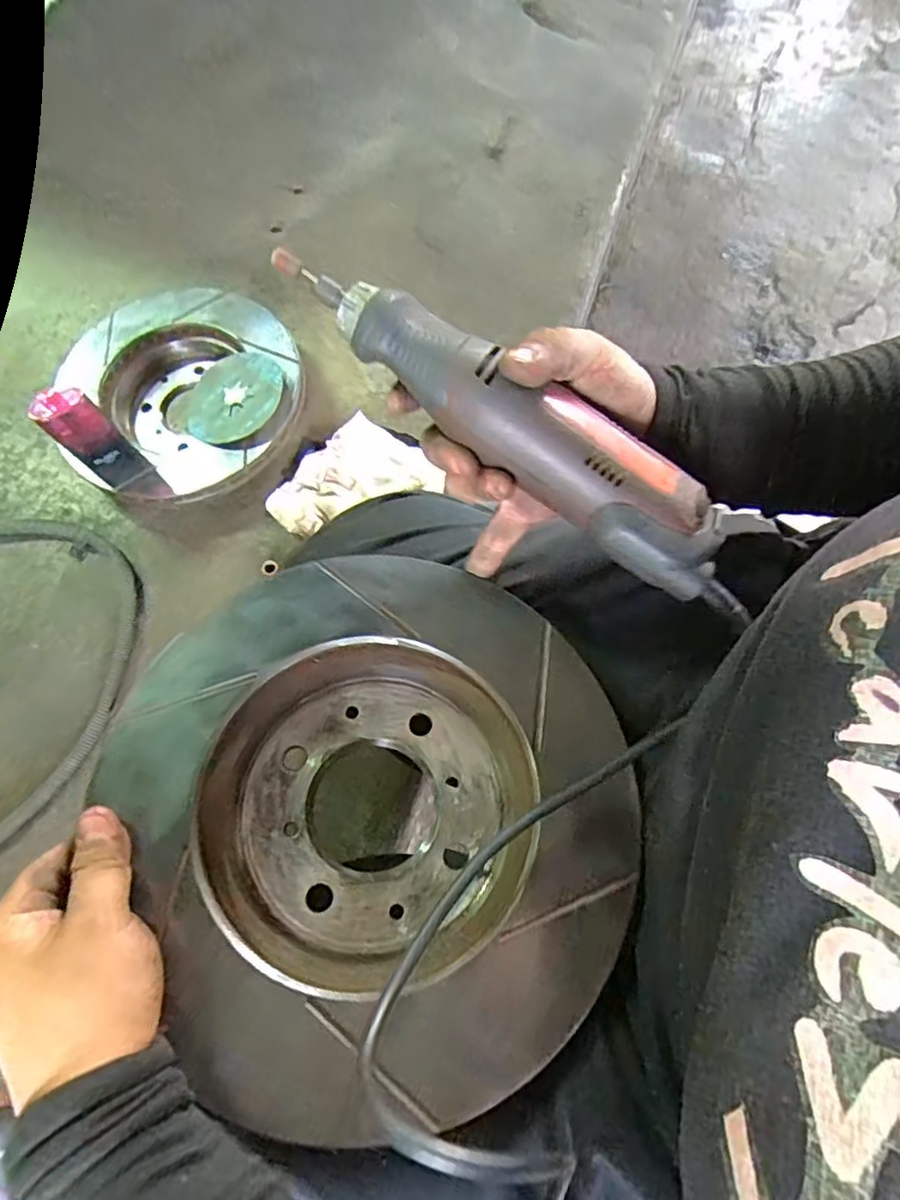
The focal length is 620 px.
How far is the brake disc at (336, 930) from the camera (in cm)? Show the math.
Endpoints: (369, 557), (369, 1147)
True span ≈ 29.2 cm
Apparent span = 1147 − 557 = 590 px
Distance = focal length × true span / apparent span = 620 × 29.2 / 590 = 30.7 cm
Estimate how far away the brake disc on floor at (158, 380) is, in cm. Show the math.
Endpoints: (49, 386), (304, 386)
True span ≈ 26.9 cm
Apparent span = 304 − 49 = 255 px
Distance = focal length × true span / apparent span = 620 × 26.9 / 255 = 65.4 cm
